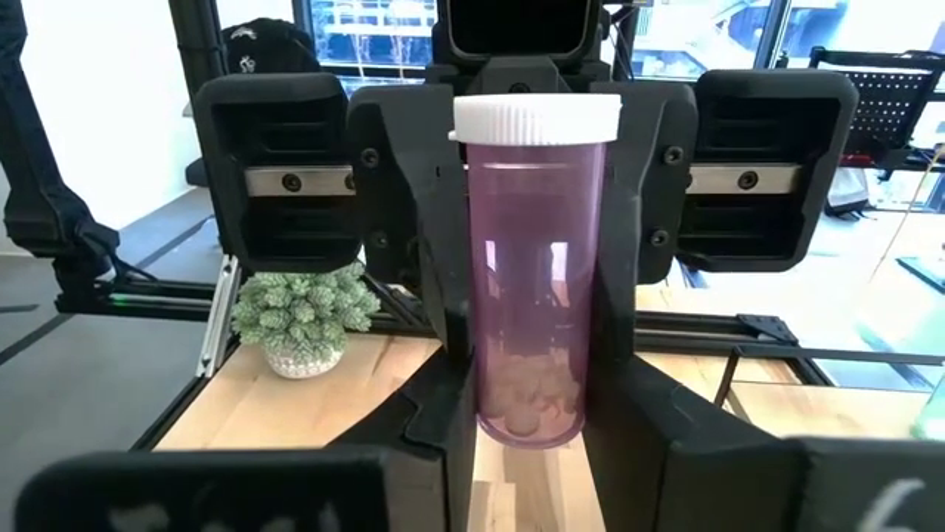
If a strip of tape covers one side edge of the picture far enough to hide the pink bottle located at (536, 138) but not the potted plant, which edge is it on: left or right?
right
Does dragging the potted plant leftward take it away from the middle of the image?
yes
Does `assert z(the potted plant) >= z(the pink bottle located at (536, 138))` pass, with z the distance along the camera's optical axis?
yes
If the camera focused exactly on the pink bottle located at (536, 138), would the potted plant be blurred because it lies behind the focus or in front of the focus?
behind the focus
